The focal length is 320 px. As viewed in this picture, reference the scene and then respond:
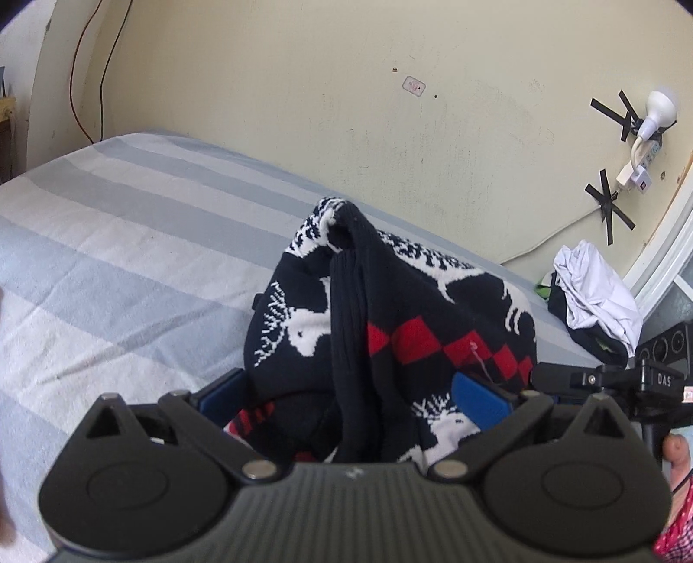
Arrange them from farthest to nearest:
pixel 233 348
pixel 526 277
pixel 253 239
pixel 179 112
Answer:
1. pixel 526 277
2. pixel 179 112
3. pixel 253 239
4. pixel 233 348

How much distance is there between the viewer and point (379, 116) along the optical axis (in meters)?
0.485

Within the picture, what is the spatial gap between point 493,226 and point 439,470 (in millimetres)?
644

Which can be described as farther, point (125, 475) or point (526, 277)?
point (526, 277)

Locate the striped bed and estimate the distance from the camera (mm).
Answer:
[130, 243], 217 mm

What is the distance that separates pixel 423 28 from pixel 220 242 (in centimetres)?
47.1

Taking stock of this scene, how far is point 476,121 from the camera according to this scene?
1.595 ft

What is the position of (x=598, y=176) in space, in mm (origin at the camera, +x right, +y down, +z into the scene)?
(551, -263, 532)

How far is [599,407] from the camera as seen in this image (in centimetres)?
7.2

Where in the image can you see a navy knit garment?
[390, 329]

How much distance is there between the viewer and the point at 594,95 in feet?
1.367

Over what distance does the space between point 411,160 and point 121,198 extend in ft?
1.510

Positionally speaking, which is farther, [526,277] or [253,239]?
[526,277]

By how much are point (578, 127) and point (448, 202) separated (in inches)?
13.34

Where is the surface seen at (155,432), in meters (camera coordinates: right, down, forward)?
(-0.060, 0.043, 0.078)

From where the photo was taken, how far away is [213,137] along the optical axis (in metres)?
0.492

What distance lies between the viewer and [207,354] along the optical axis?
0.580ft

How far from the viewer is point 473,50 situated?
404 mm

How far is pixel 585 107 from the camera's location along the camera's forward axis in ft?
1.438
